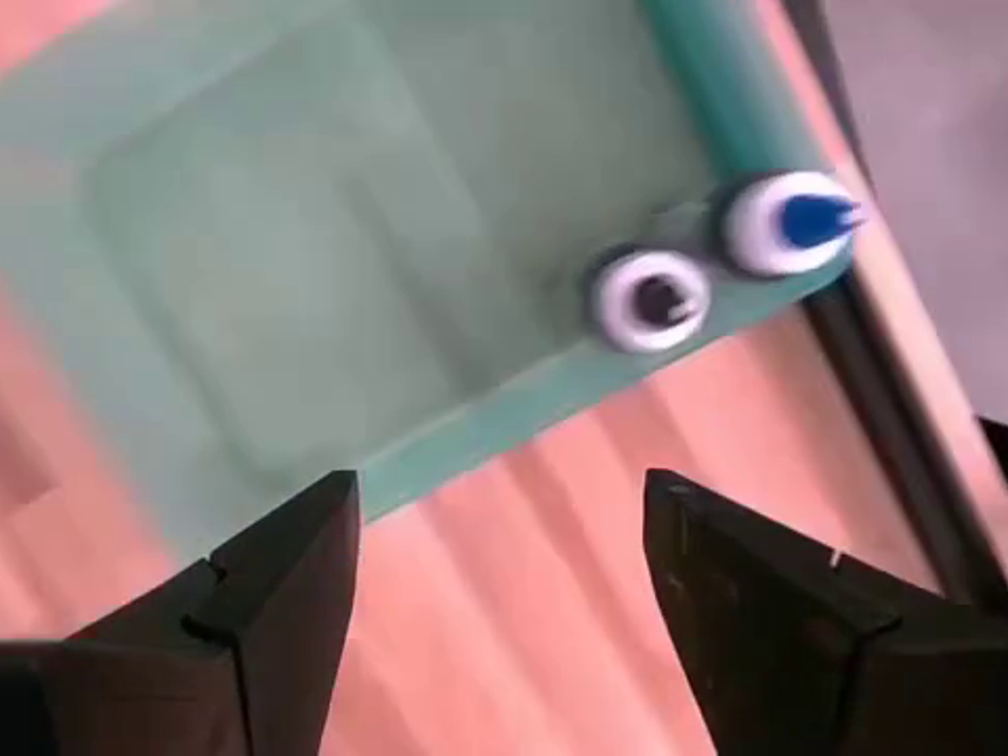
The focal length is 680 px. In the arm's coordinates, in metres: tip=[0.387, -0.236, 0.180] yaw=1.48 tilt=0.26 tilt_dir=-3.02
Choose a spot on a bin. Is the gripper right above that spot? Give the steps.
Bin: pixel (286, 274)
Spot straight below the gripper: (490, 378)
Offset right in the image ≈ -0.087 m
Offset up in the image ≈ 0.043 m
Image right, in the arm's axes = (cos(yaw), sin(yaw)) = (cos(1.48), sin(1.48)) = (0.091, 0.996)
Image up, in the arm's axes = (-sin(yaw), cos(yaw)) = (-0.996, 0.091)
Move = offset right × image right + offset up × image up = -0.087 × (0.091, 0.996) + 0.043 × (-0.996, 0.091) = (-0.051, -0.083) m
Goal = tip + move = (0.387, -0.236) + (-0.051, -0.083) = (0.336, -0.319) m
Length of the move = √((-0.051)² + (-0.083)²) = 0.097 m
Lined up (within 0.02 m)? 0.097 ≥ 0.02, so no
